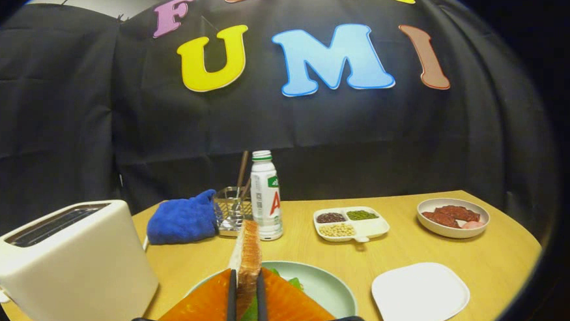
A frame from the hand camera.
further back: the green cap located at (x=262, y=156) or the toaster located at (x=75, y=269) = green cap
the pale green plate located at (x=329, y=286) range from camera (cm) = 23.3
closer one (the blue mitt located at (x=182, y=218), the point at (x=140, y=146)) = blue mitt located at (x=182, y=218)
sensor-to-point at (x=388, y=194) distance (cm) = 62.4
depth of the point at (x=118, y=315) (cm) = 10.9
